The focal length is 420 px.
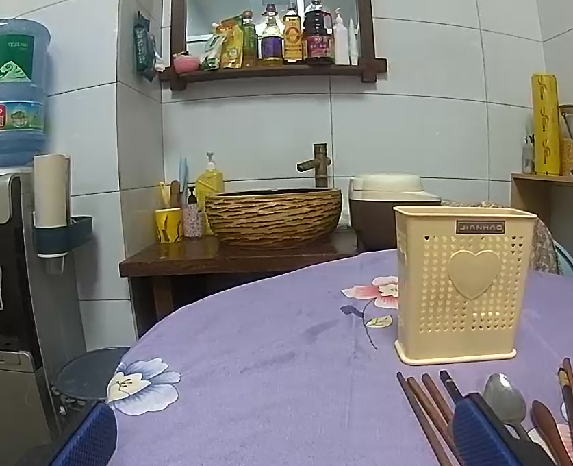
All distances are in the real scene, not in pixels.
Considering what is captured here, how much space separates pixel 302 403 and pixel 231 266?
26.99 inches

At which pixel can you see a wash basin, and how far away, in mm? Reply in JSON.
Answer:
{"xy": [274, 217], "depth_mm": 1026}

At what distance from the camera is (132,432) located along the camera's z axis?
0.293 meters

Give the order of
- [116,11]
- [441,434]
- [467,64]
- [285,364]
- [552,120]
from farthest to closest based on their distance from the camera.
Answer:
[467,64], [552,120], [116,11], [285,364], [441,434]

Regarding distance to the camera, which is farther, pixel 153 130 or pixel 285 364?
pixel 153 130

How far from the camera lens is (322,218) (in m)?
1.078

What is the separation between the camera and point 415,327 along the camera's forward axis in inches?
15.55

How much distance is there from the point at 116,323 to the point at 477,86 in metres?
1.457

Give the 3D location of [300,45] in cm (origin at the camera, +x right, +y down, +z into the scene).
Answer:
(4.5, -62.0, 129.3)

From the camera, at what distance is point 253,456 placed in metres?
0.267

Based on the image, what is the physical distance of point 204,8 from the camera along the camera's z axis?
4.480ft

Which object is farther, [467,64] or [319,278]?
[467,64]

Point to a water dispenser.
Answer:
(0, 258)

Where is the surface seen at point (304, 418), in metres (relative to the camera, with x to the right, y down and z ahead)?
(0.015, 0.148, 0.315)

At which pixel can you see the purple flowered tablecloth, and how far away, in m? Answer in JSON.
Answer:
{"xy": [284, 436], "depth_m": 0.290}

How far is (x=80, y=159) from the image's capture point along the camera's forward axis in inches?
40.54

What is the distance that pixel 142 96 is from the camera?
1.202 meters

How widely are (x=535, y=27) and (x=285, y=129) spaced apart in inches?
44.38

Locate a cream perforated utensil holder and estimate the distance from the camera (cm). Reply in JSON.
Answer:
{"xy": [463, 289], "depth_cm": 38.1}

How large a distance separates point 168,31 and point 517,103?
4.322 feet

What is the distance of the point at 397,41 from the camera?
1371 millimetres
